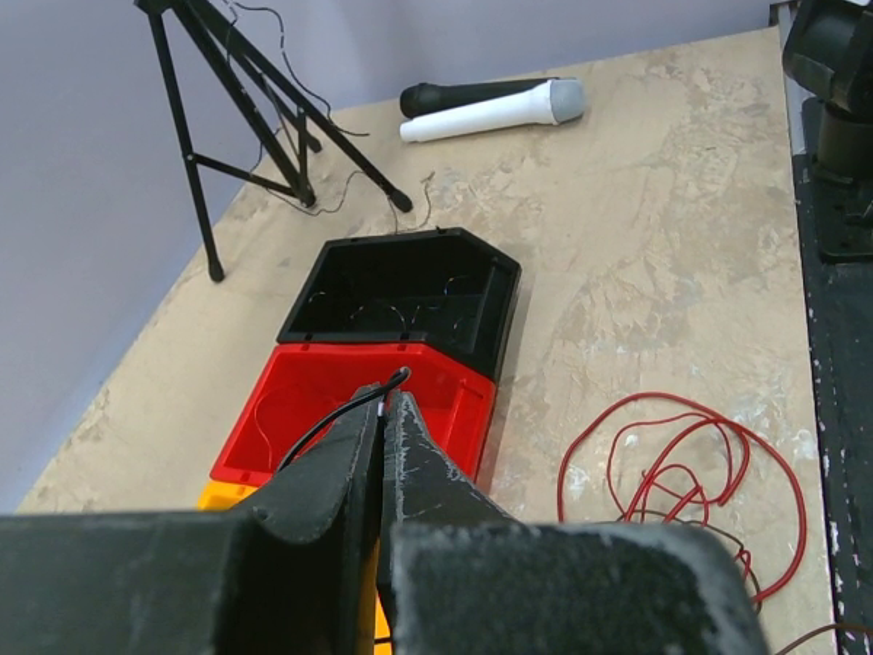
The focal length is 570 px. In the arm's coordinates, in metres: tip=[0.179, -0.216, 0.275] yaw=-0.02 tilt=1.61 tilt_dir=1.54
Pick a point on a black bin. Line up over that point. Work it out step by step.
Black bin: at (438, 287)
Going straight down, the gripper lands at: (578, 647)
Gap right in the picture ≈ -0.066 m
Gap up in the picture ≈ 0.301 m
Picture right, in the arm's axes = (cos(yaw), sin(yaw)) = (cos(-0.02), sin(-0.02)) = (1.000, -0.020)
Picture up, in the arm's axes = (-sin(yaw), cos(yaw)) = (0.020, 1.000)
Move = gap right × picture right + gap up × picture up = -0.066 × (1.000, -0.020) + 0.301 × (0.020, 1.000) = (-0.060, 0.302) m
New position = tip + move = (0.179, -0.216) + (-0.060, 0.302) = (0.119, 0.086) m
Distance to move = √((-0.060)² + 0.302²) = 0.308 m
Lined up before the move (within 0.02 m)? 0.308 ≥ 0.02, so no
